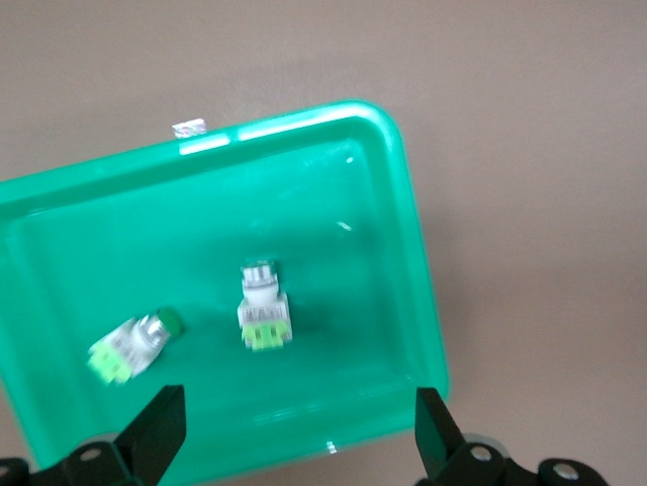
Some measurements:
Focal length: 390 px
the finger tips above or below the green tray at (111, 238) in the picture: Below.
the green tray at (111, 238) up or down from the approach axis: Up.
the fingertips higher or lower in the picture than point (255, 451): Higher.
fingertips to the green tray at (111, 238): 8.9in.
